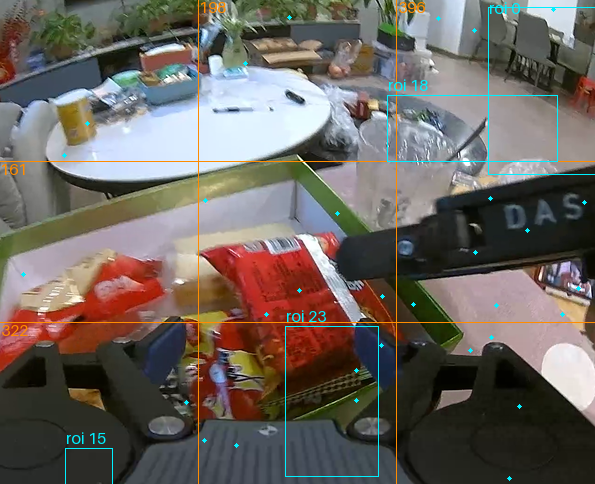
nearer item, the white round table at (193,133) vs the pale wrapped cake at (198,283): The pale wrapped cake
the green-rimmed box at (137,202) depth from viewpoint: 26.2 centimetres
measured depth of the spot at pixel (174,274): 20.8 centimetres
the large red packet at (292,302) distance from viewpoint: 18.7 centimetres
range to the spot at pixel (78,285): 18.0 centimetres
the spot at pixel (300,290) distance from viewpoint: 19.4 centimetres
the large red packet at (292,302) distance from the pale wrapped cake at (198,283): 6.3 centimetres
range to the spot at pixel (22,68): 150.2 centimetres
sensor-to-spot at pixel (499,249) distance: 7.9 centimetres
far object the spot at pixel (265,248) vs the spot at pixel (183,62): The spot at pixel (183,62)
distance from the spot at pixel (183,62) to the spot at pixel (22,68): 151.7 centimetres
